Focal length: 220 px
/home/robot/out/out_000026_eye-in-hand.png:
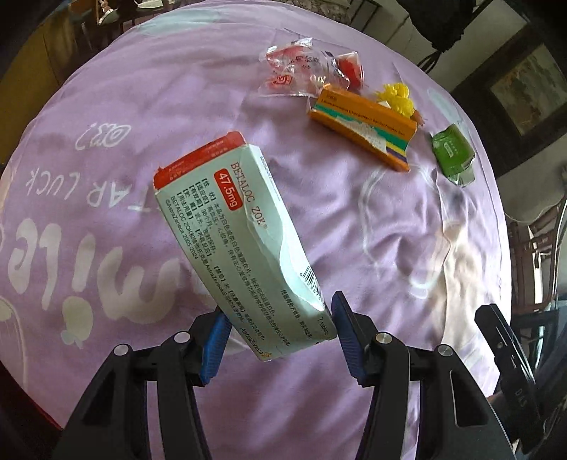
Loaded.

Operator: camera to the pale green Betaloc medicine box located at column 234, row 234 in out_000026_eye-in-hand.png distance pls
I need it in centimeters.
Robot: It's about 8 centimetres away.
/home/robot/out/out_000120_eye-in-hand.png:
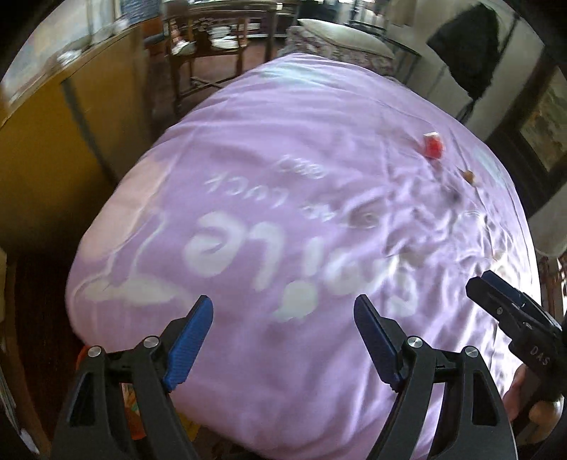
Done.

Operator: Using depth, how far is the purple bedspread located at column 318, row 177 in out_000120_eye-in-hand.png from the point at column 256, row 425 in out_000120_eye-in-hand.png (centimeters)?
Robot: Approximately 26 centimetres.
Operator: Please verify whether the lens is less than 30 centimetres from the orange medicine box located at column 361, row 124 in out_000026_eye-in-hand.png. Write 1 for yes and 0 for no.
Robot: 1
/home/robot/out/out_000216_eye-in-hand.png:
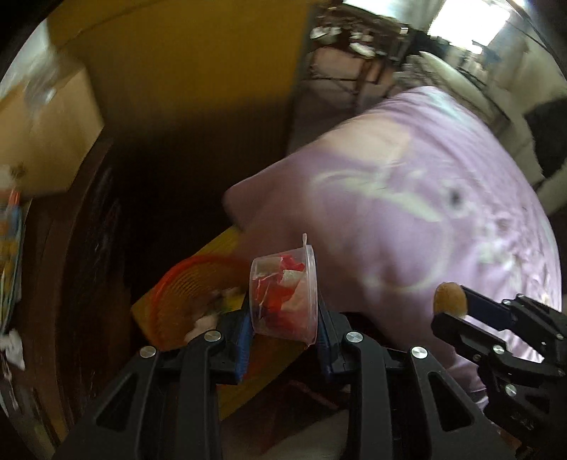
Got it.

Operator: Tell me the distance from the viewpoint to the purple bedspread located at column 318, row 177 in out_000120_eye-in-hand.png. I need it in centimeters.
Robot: Its depth is about 24 centimetres.
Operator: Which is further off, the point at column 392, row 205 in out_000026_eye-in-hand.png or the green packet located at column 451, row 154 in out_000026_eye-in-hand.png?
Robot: The green packet located at column 451, row 154 in out_000026_eye-in-hand.png is the farther one.
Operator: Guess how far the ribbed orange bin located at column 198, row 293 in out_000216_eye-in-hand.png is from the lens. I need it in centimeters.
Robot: Depth: 41 centimetres.
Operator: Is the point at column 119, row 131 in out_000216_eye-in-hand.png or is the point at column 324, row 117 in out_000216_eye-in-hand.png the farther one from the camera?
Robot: The point at column 324, row 117 in out_000216_eye-in-hand.png is further.
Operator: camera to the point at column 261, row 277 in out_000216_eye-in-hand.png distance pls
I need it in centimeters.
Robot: Estimated at 10 centimetres.
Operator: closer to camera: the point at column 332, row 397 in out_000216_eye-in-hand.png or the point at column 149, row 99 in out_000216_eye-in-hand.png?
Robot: Closer: the point at column 149, row 99 in out_000216_eye-in-hand.png
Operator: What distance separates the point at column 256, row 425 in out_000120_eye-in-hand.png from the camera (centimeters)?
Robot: 13 centimetres or so.
